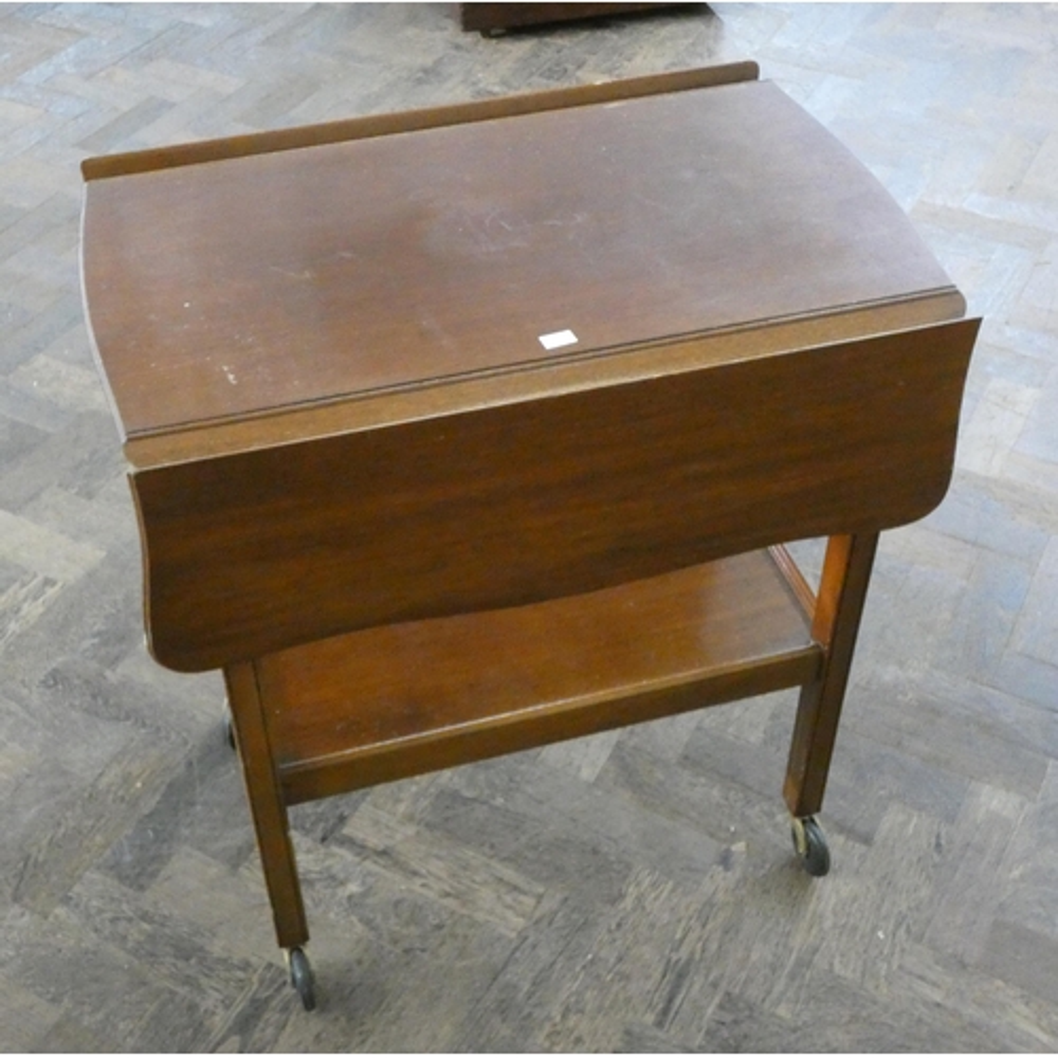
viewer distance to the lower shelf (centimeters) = 206
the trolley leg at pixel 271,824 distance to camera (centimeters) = 197
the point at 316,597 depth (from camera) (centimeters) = 176
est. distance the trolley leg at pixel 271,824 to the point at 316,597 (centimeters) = 31
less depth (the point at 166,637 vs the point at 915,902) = point at 166,637
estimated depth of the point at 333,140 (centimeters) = 201
